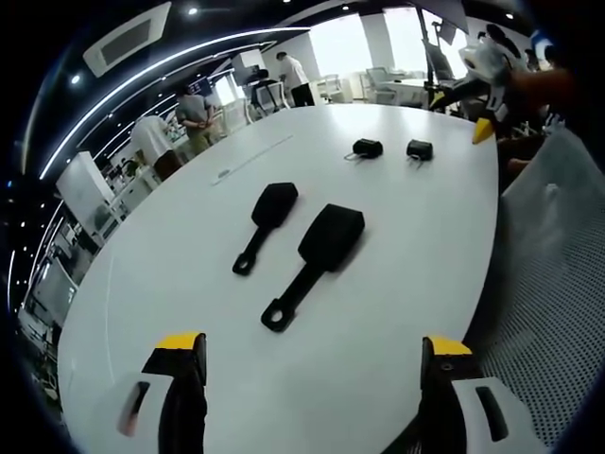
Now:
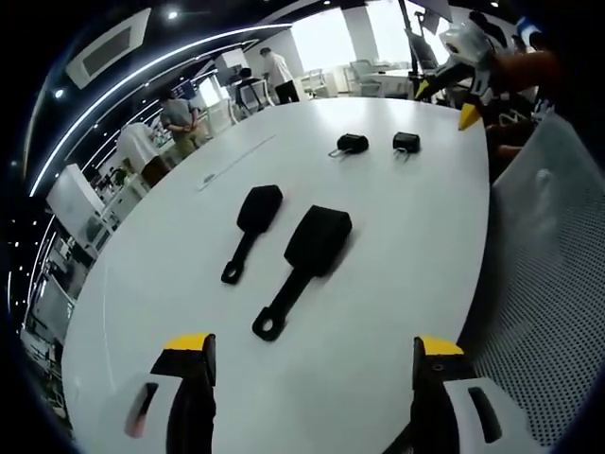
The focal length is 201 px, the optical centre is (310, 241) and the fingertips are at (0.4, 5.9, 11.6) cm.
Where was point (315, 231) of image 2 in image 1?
[329, 228]
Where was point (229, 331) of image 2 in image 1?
[235, 322]
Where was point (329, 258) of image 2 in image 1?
[341, 255]
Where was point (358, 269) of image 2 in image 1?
[370, 267]
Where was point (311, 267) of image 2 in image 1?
[323, 262]
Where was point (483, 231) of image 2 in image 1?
[490, 237]
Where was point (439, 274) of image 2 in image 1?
[446, 276]
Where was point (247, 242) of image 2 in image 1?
[260, 236]
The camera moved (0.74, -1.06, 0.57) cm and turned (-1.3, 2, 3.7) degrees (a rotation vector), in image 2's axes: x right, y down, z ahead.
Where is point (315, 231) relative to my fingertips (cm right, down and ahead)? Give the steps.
Same point in image 1: (329, 228)
Lens distortion: small
With the camera's turn undone = (329, 228) rotated by (1.3, -2, -3.7) degrees = (321, 222)
Shift in y = 222 - 231 = -9 px, too small to triangulate
Depth by eye ≈ 21.9 cm
Right of the camera = (x - centre x) · depth / focal length = (315 - 310) · 21.9 / 201 = 0.5 cm
Down from the camera = (y - centre y) · depth / focal length = (231 - 241) · 21.9 / 201 = -1.1 cm
Offset = (right, down, depth) - fingertips = (0.5, -1.1, 21.9) - (0.4, 5.9, 11.6) = (0.1, -7.0, 10.3) cm
If I closed now, would that point be between the fingertips? no
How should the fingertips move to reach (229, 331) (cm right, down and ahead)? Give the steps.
Same point in image 1: (235, 322)
Lens distortion: too large to triangulate
Depth by eye ≈ 20.3 cm
Right of the camera ≈ -9.5 cm
Down from the camera ≈ 10.5 cm
Offset = (right, down, depth) - fingertips = (-9.5, 10.5, 20.3) - (0.4, 5.9, 11.6) = (-9.9, 4.6, 8.7) cm
If I closed now, would that point be between the fingertips? no
